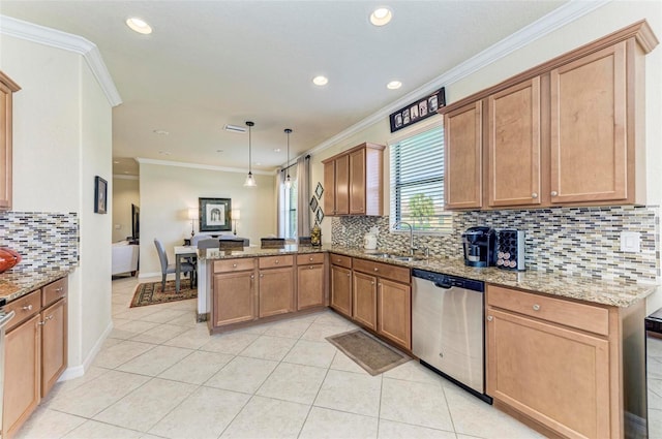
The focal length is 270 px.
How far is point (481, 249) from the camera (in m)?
2.309
